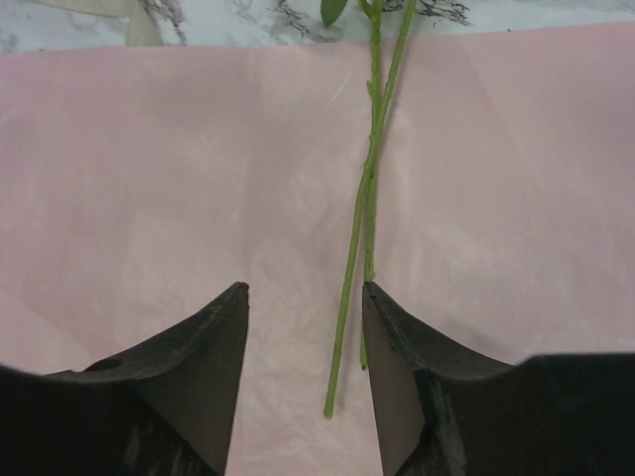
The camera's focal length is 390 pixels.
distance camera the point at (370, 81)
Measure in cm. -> About 26 cm.
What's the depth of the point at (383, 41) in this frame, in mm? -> 253 mm, roughly.
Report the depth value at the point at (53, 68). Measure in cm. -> 32 cm or so.
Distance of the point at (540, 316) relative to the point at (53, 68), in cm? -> Estimated: 41 cm.
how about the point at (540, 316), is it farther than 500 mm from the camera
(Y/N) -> N
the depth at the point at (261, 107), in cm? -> 28 cm.
